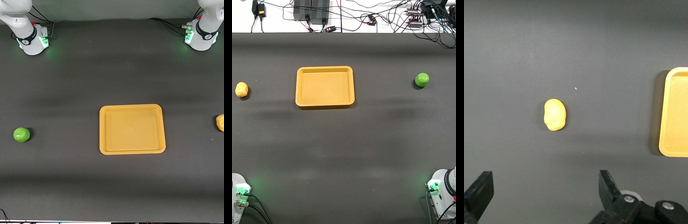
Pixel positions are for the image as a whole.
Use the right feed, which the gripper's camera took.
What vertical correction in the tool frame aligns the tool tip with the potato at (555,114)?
29 mm up
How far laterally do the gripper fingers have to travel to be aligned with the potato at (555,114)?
2 mm to the right
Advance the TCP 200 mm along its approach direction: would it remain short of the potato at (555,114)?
yes
